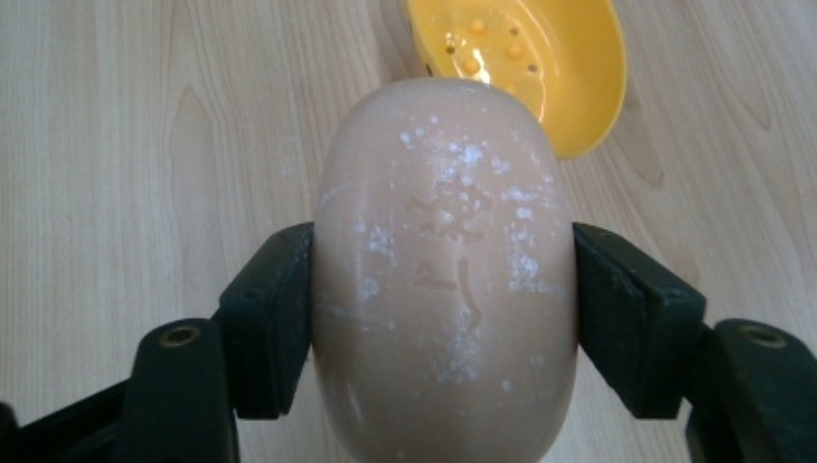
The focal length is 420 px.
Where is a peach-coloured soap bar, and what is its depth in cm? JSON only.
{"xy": [444, 261], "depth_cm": 7.1}
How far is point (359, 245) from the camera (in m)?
0.07
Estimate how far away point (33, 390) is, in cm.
18.6
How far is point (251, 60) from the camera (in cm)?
22.2
